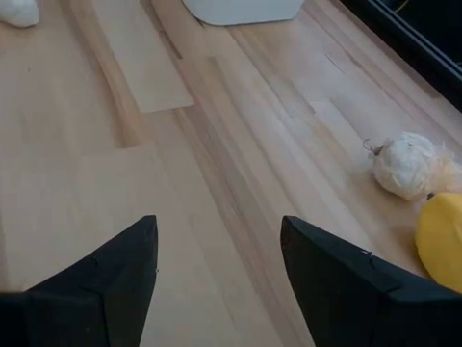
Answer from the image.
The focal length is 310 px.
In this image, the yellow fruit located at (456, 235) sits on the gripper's right.
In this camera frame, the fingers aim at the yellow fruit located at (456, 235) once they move down.
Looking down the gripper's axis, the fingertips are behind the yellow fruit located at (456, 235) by 48mm.
